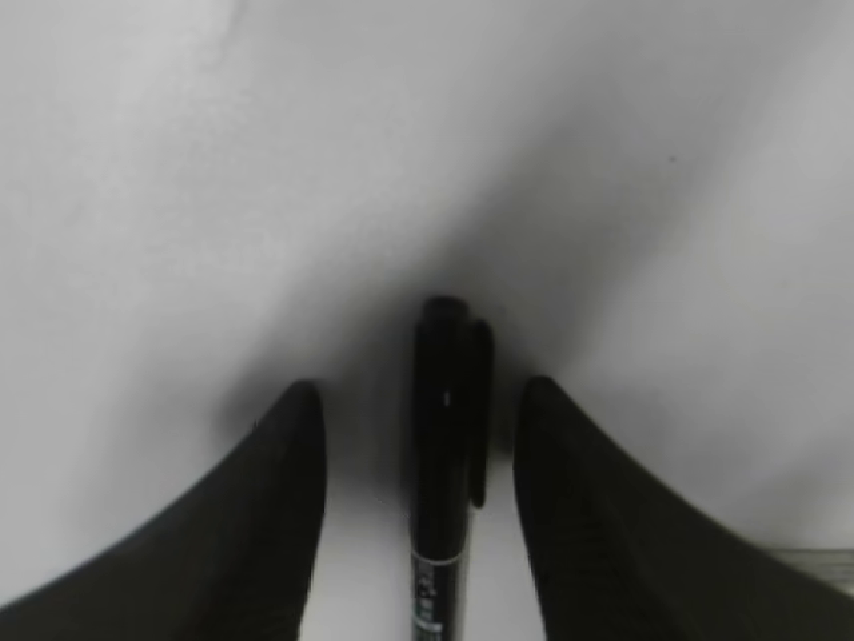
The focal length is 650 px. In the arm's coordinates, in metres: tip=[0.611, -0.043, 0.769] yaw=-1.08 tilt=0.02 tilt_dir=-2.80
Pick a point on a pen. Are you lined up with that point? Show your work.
Pen: pixel (443, 453)
Where the gripper would land: (423, 433)
Gap right in the image ≈ 0.003 m
Gap up in the image ≈ 0.002 m
Image right, in the arm's axes = (cos(yaw), sin(yaw)) = (cos(-1.08), sin(-1.08)) = (0.471, -0.882)
Image up, in the arm's axes = (-sin(yaw), cos(yaw)) = (0.882, 0.471)
Move = gap right × image right + gap up × image up = 0.003 × (0.471, -0.882) + 0.002 × (0.882, 0.471) = (0.003, -0.002) m
New position = tip + move = (0.611, -0.043) + (0.003, -0.002) = (0.614, -0.045) m
Distance to move = √(0.003² + (-0.002)²) = 0.004 m
Lined up (within 0.02 m)? 0.004 < 0.02, so yes
